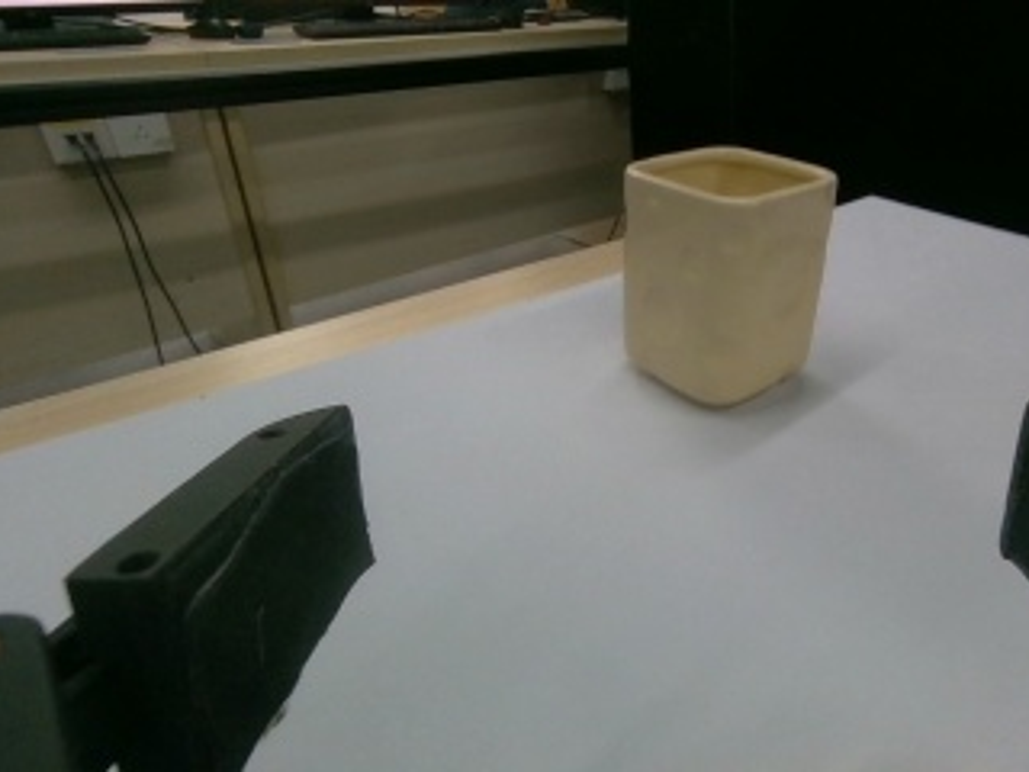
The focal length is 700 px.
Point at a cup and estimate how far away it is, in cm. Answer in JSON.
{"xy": [731, 207], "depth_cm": 29.3}
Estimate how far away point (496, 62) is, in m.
1.143
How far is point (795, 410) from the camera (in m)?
0.355
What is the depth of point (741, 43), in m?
1.230
